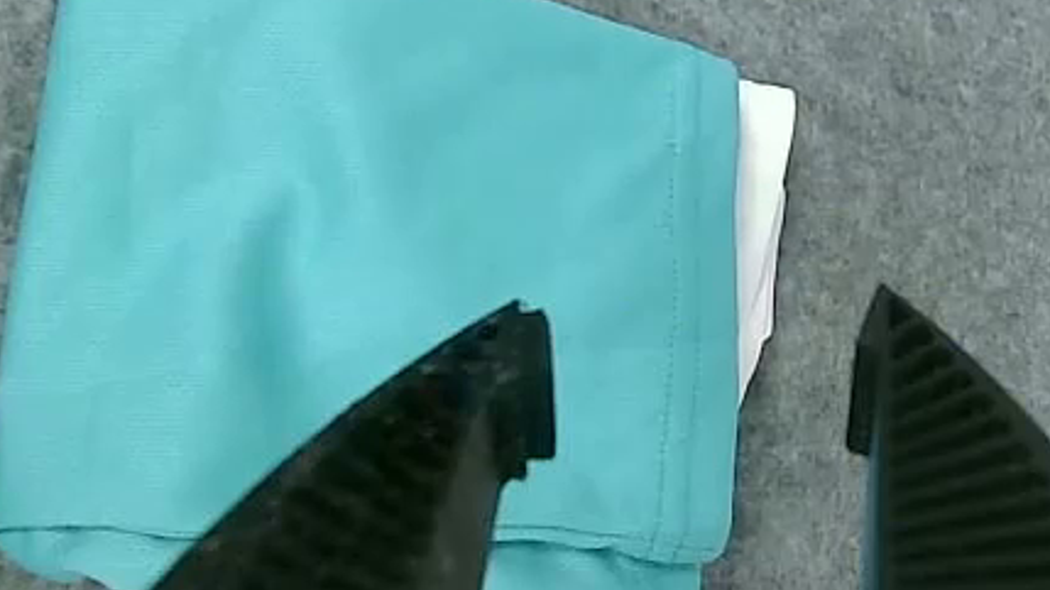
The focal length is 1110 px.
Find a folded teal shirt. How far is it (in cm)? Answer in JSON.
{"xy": [341, 221], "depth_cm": 25.4}
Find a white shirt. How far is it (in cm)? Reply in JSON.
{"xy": [762, 197], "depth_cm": 31.7}
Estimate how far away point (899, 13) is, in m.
0.376
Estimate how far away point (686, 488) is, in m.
0.261
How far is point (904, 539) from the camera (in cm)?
9.4
